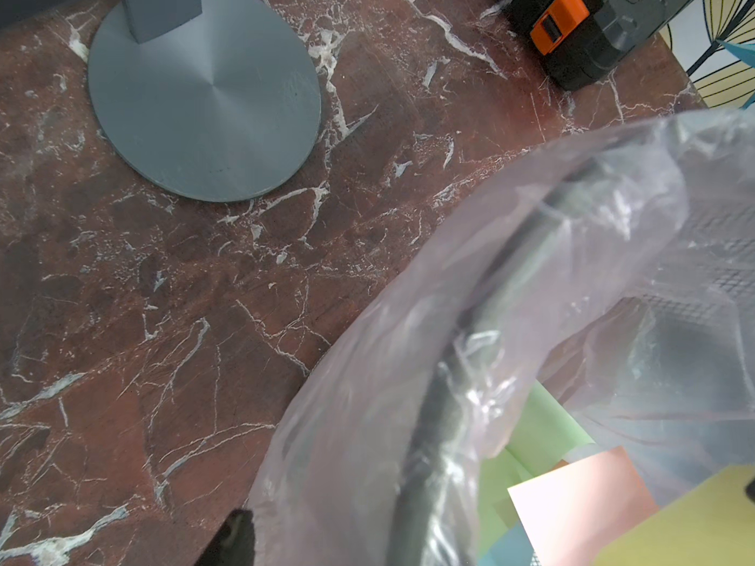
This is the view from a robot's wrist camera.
the pink sticky note horizontal side vs hand: Right.
the pink sticky note ahead of fingertips along the gripper's pointing direction: 8 centimeters.
